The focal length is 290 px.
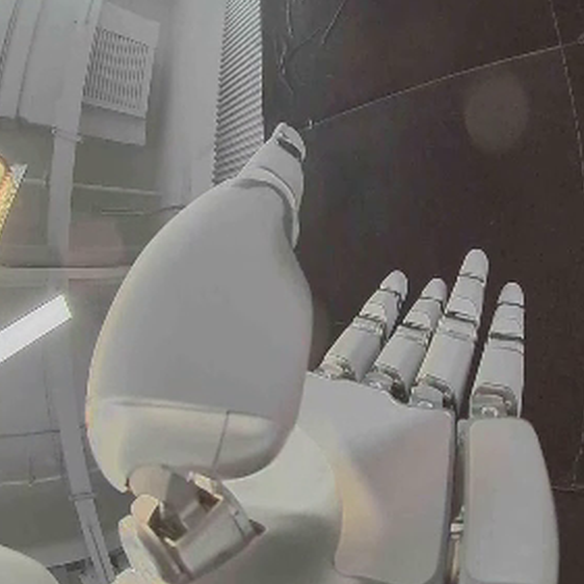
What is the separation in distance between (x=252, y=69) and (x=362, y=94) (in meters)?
0.81

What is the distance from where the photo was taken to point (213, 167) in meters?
1.71

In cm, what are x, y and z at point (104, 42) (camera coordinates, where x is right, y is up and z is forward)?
(-130.3, 125.4, 133.0)

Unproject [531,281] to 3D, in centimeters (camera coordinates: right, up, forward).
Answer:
(48.3, -0.9, 45.2)

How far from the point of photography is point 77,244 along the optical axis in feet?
4.59

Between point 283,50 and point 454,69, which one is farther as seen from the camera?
point 283,50

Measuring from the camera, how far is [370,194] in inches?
29.35

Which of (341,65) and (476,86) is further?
(341,65)

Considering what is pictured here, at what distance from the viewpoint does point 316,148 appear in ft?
2.92

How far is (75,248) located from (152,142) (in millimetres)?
787

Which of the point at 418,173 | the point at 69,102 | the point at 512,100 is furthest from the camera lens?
the point at 69,102

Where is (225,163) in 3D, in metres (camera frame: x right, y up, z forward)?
(-0.387, 0.576, 1.504)

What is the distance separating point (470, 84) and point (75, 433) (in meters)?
2.33

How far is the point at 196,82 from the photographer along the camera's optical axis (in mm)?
1675

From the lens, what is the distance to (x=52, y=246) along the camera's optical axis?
132.1cm

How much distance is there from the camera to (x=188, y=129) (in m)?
1.71

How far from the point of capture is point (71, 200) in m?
1.34

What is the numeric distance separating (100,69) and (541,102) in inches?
88.20

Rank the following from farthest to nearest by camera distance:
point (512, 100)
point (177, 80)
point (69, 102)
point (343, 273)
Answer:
point (177, 80) > point (69, 102) > point (343, 273) > point (512, 100)

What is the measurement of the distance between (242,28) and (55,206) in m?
1.42

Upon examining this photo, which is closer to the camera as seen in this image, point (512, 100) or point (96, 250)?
point (512, 100)

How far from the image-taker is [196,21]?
162.8 cm

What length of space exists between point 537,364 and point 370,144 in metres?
0.61
